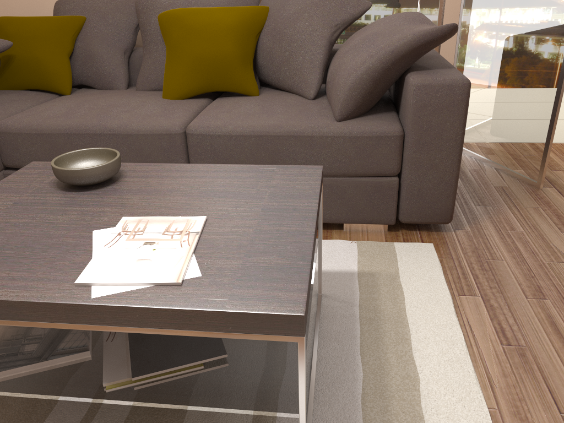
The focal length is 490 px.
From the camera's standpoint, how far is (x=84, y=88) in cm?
323

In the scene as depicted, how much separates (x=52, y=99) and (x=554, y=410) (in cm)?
297

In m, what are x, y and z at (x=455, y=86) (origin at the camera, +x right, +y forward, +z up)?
(0.74, 2.09, 0.53)

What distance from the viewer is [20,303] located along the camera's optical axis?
1.05 meters

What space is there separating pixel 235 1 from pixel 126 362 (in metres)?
2.41

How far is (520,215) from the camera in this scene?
2.57 meters

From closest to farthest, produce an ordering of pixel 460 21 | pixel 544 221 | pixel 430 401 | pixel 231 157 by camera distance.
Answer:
pixel 430 401 < pixel 231 157 < pixel 544 221 < pixel 460 21

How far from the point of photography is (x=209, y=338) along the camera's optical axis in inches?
52.3

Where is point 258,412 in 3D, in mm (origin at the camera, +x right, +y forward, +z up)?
(-55, 1128, -465)

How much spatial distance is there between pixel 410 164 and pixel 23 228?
1.62m

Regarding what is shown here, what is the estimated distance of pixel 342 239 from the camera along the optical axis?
239 cm

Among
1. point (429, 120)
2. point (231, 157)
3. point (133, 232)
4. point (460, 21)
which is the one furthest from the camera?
point (460, 21)

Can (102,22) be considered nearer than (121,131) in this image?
No

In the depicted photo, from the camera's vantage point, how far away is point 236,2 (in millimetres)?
2988

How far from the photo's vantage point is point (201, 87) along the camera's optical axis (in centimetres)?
273

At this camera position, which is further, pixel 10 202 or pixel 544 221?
pixel 544 221

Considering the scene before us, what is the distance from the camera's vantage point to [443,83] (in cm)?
209

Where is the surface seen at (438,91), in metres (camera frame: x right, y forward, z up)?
(0.67, 2.10, 0.52)

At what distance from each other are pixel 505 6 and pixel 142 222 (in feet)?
8.61

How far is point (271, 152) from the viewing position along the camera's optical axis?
7.55 feet

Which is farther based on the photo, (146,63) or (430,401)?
(146,63)

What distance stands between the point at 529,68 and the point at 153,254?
254cm

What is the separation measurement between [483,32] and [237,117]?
5.92ft
